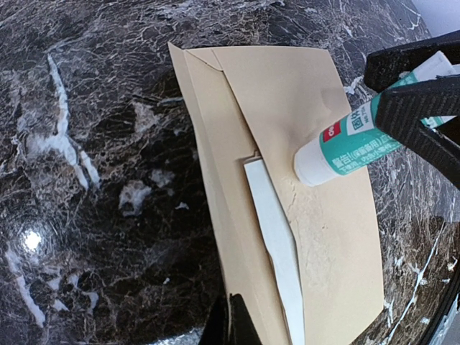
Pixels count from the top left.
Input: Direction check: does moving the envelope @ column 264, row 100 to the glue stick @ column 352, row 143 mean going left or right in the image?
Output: right
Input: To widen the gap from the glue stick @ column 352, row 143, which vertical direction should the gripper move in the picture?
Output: down
